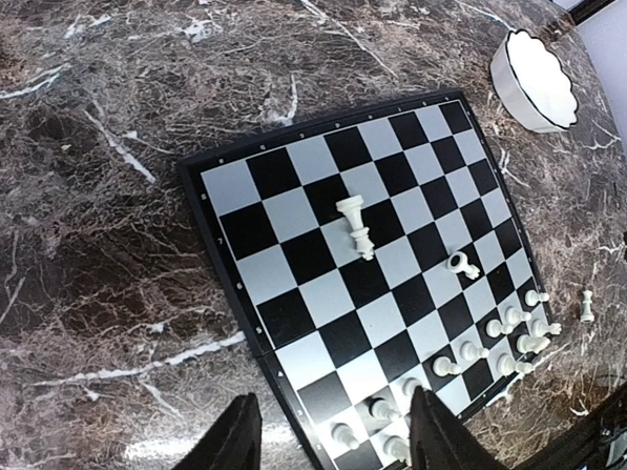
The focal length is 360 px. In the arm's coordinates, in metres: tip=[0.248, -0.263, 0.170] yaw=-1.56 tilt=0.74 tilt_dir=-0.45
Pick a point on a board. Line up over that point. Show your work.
Board: pixel (341, 327)
Where the gripper would land: (252, 349)
Offset right in the picture ≈ 0.062 m
Offset up in the picture ≈ 0.014 m
Picture right, in the arm's axes = (cos(yaw), sin(yaw)) = (cos(-1.56), sin(-1.56)) = (0.011, -1.000)
Picture up, in the arm's axes = (-sin(yaw), cos(yaw)) = (1.000, 0.011)
Move = offset right × picture right + offset up × picture up = 0.062 × (0.011, -1.000) + 0.014 × (1.000, 0.011) = (0.015, -0.062) m
Target = tip + move = (0.248, -0.263) + (0.015, -0.062) = (0.263, -0.325) m
Length of the move = √(0.015² + (-0.062)²) = 0.064 m
Lined up before moving (within 0.02 m)? 0.064 ≥ 0.02, so no
